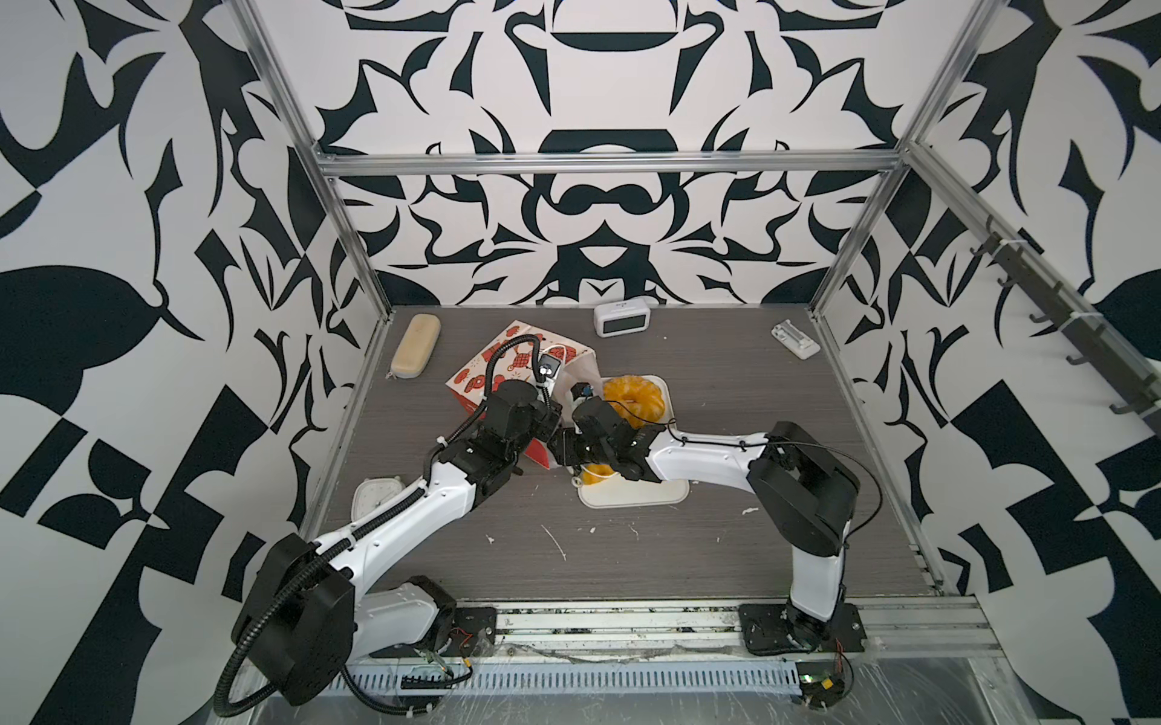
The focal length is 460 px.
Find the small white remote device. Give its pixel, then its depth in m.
(799, 343), 1.135 m
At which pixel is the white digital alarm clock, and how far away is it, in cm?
(633, 317), 111.4 cm
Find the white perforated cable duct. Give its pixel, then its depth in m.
(500, 676), 0.715 m
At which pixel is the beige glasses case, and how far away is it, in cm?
(418, 343), 110.8 cm
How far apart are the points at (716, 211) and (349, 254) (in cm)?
88.5
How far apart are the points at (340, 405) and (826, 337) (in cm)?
125.0
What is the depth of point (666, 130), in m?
0.924
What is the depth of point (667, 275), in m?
1.212
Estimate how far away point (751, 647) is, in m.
0.733
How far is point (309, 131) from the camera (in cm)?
90.7
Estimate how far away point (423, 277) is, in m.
1.196
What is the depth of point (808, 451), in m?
0.520
